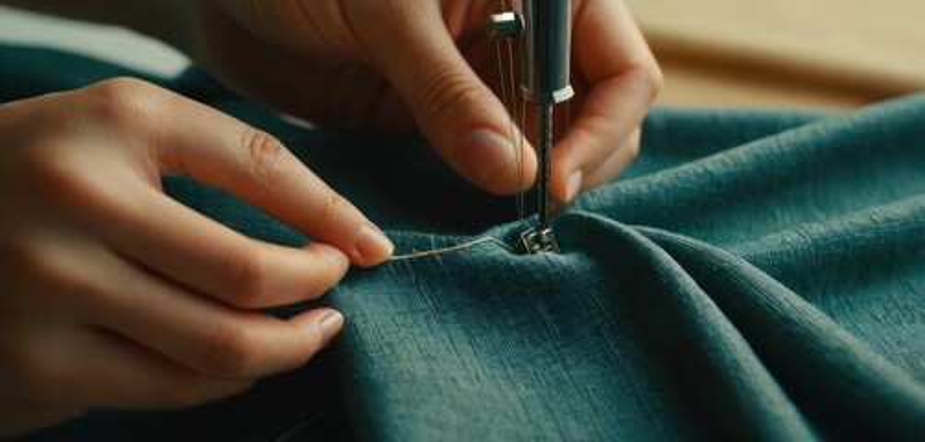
Q: How far into the scene is the thread located at x=452, y=249, counting from the camera?
Options: 51.1 centimeters | 296.2 centimeters | 164.9 centimeters | 91.8 centimeters
A: 51.1 centimeters
Q: Camera distance of point x=562, y=328?
Options: 205.4 centimeters | 49.6 centimeters | 418.0 centimeters | 101.0 centimeters
A: 49.6 centimeters
Q: Work out how far point x=56, y=348 is from the camera's viewpoint.
Options: 46.0 centimeters | 28.6 centimeters | 118.5 centimeters | 73.8 centimeters
A: 46.0 centimeters
Q: Estimate how far from the lens point x=924, y=317 is.
Options: 53.6 centimeters | 25.2 centimeters
A: 53.6 centimeters
